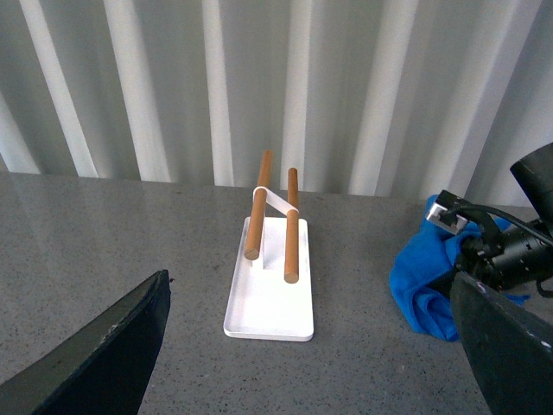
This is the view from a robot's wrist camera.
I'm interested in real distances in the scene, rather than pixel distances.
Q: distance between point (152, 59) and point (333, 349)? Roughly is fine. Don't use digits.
five hundred forty-four millimetres
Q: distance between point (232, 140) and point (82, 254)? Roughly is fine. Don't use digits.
three hundred twenty-two millimetres
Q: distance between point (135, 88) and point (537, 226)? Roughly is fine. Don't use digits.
six hundred twenty-two millimetres
